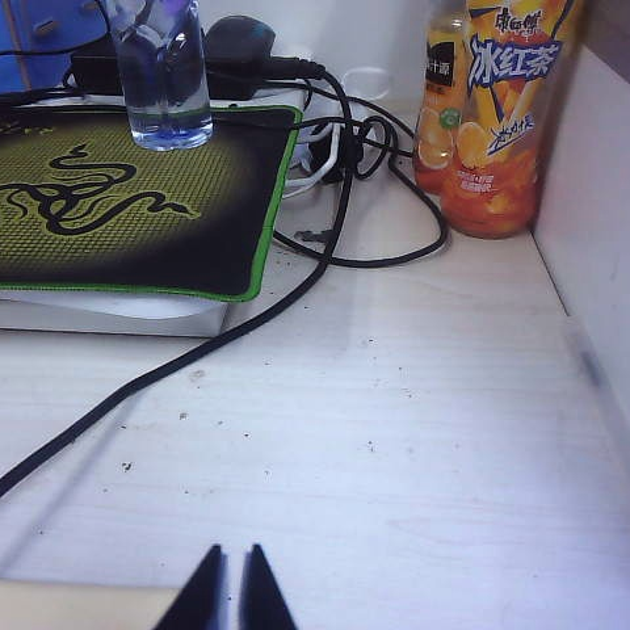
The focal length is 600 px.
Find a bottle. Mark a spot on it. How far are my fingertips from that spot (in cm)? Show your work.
Where the fingertips would meet: pixel (235, 545), depth ≈ 9.6 cm
Bottle: pixel (167, 79), depth ≈ 38.1 cm
Forward = object depth - fingertip depth = 38.1 - 9.6 = 28.5 cm
Right of the fingertips ≈ -7.0 cm
Down from the fingertips ≈ -18.6 cm
Total distance = sqrt(forward^2 + right^2 + down^2) = sqrt(28.5^2 + (-7.0)^2 + (-18.6)^2) = 34.7 cm
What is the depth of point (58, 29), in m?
0.537
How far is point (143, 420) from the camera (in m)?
0.301
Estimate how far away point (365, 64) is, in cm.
63.3
